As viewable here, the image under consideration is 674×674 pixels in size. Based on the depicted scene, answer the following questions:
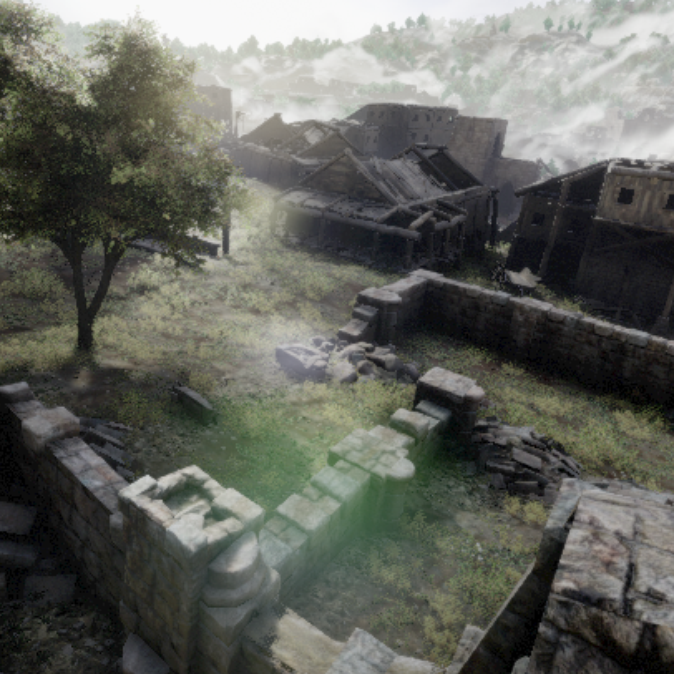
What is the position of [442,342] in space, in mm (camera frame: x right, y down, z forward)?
(4468, 119, 24104)

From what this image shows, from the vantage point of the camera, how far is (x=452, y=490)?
14.1 meters

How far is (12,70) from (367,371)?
13821mm

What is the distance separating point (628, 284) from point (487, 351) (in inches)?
660

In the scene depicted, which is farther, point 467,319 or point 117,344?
point 467,319

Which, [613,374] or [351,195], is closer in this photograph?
[613,374]

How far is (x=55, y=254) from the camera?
21861 mm

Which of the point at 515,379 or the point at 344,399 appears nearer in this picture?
the point at 344,399

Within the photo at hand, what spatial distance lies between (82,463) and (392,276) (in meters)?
24.5

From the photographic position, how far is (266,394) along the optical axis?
53.3 ft

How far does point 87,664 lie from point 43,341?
1004cm

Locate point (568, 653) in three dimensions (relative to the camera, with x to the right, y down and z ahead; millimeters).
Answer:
(1215, 1671, 3265)

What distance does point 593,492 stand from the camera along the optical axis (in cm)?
450

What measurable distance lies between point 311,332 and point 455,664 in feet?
55.0

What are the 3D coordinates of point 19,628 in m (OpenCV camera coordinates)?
(-4.72, 4.26, 7.92)

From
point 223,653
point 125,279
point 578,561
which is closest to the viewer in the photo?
point 578,561

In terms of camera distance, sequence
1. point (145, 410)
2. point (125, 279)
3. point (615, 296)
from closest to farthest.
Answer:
point (145, 410) < point (125, 279) < point (615, 296)

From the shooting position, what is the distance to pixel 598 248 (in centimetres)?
3598

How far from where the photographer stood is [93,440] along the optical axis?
11.7 metres

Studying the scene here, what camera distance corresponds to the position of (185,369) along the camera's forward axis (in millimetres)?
15989

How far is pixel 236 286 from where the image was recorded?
2408 centimetres

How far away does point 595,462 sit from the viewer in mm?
17226

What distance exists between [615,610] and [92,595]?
812cm
